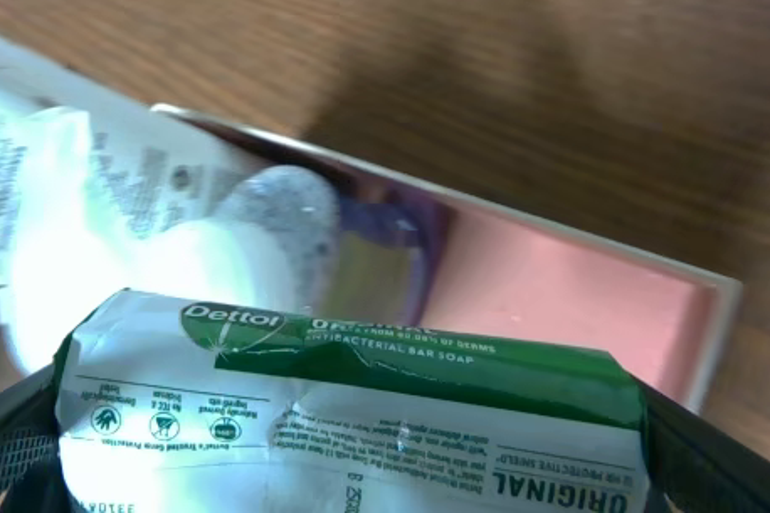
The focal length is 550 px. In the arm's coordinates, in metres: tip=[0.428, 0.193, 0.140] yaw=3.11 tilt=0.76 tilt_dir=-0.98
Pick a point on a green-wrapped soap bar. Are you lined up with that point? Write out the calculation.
Green-wrapped soap bar: at (357, 397)
Where the gripper would land if lowered straight down: (333, 408)
Gap right in the picture ≈ 0.014 m
Gap up in the picture ≈ 0.005 m
Picture right, in the arm's axes = (cos(yaw), sin(yaw)) = (cos(3.11), sin(3.11)) = (-1.000, 0.032)
Picture up, in the arm's axes = (-sin(yaw), cos(yaw)) = (-0.032, -1.000)
Move = gap right × picture right + gap up × picture up = 0.014 × (-1.000, 0.032) + 0.005 × (-0.032, -1.000) = (-0.014, -0.005) m
Goal = tip + move = (0.428, 0.193) + (-0.014, -0.005) = (0.414, 0.188) m
Distance to move = √((-0.014)² + (-0.005)²) = 0.015 m
Lined up (within 0.02 m)? 0.015 < 0.02, so yes
